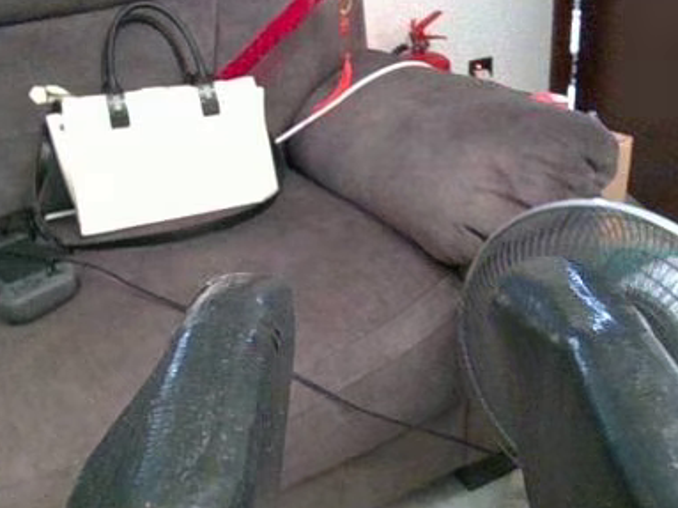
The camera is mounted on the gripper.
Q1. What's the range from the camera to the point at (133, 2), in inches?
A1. 43.1in

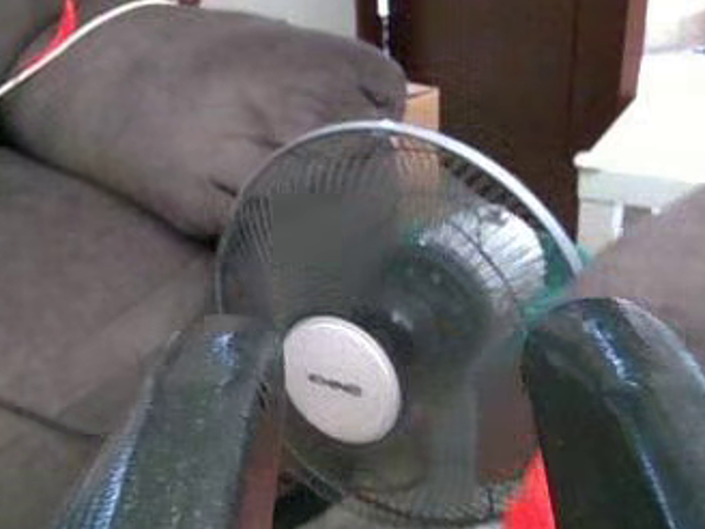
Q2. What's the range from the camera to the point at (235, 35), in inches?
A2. 34.2in

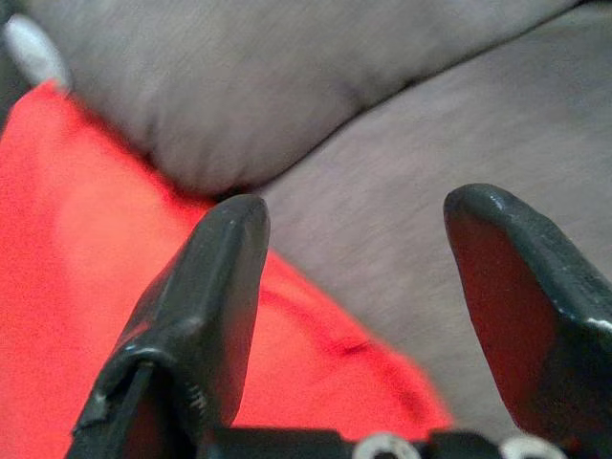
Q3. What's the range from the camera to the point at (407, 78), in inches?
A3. 13.3in

